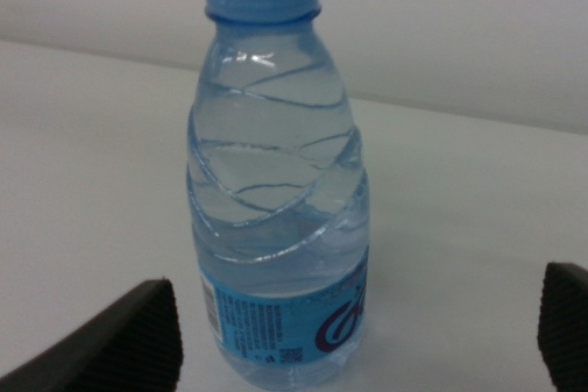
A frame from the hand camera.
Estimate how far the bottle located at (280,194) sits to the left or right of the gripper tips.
left by 26 mm

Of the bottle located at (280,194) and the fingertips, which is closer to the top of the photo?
the bottle located at (280,194)

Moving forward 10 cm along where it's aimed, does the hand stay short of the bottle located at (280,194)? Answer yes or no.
no

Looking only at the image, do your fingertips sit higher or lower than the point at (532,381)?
higher

